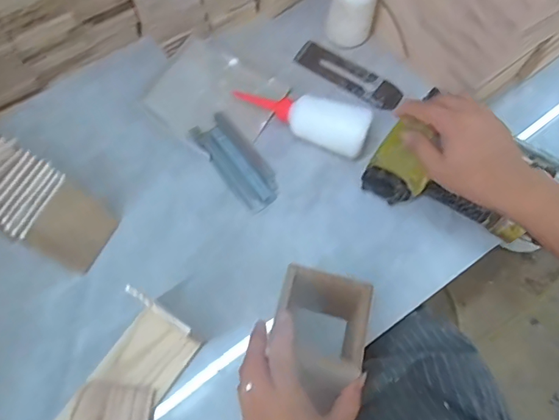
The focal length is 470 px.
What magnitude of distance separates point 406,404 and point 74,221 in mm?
405

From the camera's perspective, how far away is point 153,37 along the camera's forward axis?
2.070 ft

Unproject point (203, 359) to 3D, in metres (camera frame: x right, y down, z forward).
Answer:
(-0.084, 0.164, 0.514)

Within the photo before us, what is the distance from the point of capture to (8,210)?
0.458 m

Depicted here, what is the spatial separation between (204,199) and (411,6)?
35.7 centimetres

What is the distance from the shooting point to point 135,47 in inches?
24.69

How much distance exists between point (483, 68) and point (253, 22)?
31.7 centimetres

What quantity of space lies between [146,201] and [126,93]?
0.148 metres

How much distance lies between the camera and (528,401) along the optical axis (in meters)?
1.150

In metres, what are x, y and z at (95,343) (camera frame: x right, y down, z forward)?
(-0.202, 0.146, 0.512)

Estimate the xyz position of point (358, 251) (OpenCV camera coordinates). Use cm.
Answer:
(9.6, 5.0, 56.4)

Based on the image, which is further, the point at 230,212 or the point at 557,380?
the point at 557,380

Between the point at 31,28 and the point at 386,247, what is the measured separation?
0.481m

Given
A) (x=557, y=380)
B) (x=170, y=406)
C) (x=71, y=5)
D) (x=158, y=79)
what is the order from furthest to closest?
(x=557, y=380), (x=158, y=79), (x=71, y=5), (x=170, y=406)

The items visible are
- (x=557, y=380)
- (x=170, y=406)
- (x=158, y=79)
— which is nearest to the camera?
(x=170, y=406)

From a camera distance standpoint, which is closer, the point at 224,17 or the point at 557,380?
the point at 224,17

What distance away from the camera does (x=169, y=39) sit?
628 millimetres

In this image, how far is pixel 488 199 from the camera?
42.8 centimetres

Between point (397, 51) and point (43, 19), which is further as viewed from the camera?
point (397, 51)

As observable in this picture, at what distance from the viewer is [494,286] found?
4.093ft

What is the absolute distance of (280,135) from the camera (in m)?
0.607

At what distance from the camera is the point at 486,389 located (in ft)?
1.602

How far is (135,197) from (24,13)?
22.9 centimetres
